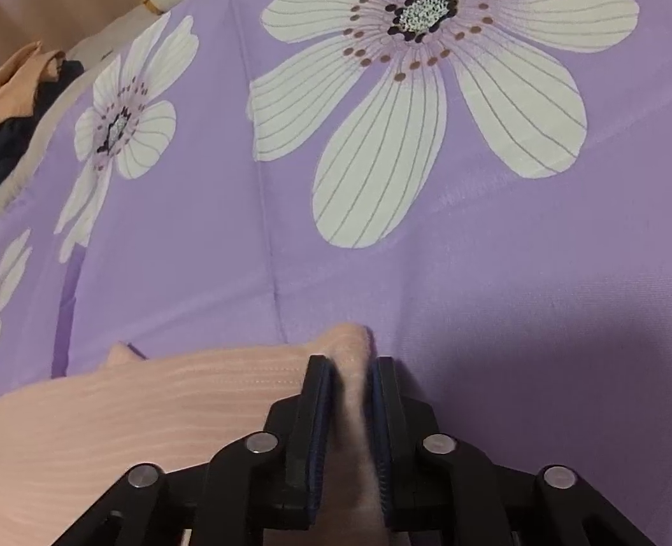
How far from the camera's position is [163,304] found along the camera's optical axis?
0.592 feet

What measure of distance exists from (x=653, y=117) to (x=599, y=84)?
27 millimetres

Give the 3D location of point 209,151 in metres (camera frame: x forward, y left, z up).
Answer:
(0.219, 0.076, 0.072)

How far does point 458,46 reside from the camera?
0.16 metres

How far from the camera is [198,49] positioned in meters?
0.27

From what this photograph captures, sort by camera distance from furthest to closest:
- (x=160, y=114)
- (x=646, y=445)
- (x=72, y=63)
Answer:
1. (x=72, y=63)
2. (x=160, y=114)
3. (x=646, y=445)

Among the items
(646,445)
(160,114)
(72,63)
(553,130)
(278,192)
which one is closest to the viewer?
(646,445)

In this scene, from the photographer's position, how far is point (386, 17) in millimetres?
191

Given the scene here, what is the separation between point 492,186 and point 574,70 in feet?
0.23

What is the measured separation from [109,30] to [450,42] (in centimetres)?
107.0

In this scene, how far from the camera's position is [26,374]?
22.6cm

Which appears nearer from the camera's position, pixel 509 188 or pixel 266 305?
pixel 509 188

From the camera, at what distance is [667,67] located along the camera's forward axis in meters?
0.10

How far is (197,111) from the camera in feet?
0.80

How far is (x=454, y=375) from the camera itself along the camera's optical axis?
10.5 cm

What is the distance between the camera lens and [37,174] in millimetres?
433

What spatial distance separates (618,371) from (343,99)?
16.7cm

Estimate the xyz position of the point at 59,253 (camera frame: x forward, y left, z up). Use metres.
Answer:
(0.297, 0.255, 0.017)

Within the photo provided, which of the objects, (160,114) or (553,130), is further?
(160,114)

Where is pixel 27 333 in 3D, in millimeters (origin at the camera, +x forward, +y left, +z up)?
(260, 268, -52)

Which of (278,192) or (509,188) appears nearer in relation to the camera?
(509,188)

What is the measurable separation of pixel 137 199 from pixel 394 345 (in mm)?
210
